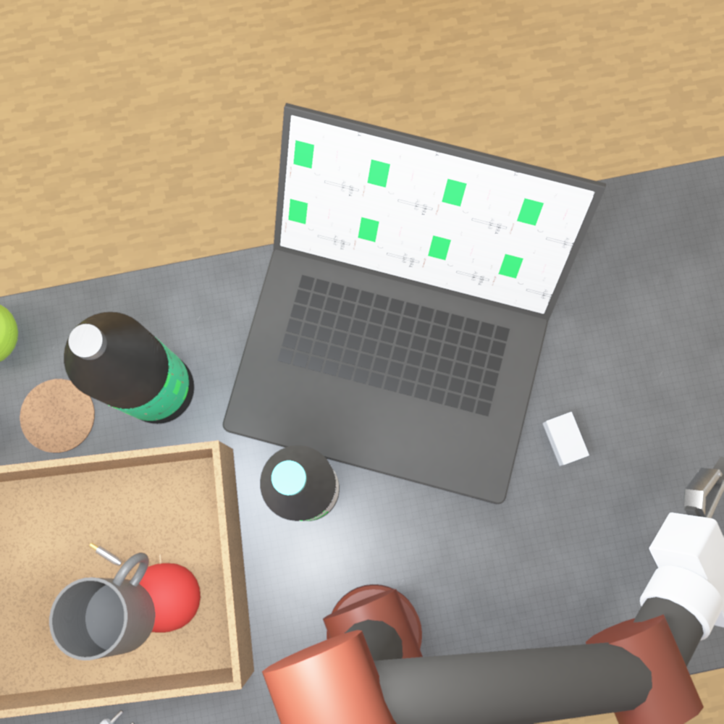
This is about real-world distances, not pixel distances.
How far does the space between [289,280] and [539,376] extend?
32.8 centimetres

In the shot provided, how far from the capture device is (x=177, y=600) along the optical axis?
1050 mm

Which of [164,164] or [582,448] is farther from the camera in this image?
[164,164]

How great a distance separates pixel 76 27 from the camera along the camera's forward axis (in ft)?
7.315

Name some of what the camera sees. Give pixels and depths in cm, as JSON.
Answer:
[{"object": "laptop", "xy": [405, 302], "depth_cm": 117.3}, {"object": "block", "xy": [565, 439], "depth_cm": 113.2}]

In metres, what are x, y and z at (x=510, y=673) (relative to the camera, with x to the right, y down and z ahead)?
(0.125, 0.263, 0.807)

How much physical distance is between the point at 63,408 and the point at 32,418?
0.128ft

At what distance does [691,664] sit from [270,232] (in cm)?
135.1

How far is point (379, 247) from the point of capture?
114.0 cm

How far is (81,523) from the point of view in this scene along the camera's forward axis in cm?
113.9

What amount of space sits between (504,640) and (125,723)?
0.449 metres

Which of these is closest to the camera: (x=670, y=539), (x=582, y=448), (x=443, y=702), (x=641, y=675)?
(x=443, y=702)

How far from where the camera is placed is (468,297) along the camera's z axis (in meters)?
1.171

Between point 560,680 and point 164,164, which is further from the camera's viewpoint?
point 164,164

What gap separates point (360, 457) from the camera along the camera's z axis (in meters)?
1.142

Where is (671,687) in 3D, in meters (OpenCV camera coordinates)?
(0.291, 0.305, 0.898)

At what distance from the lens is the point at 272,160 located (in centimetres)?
217.5

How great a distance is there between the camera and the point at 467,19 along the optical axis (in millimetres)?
2231
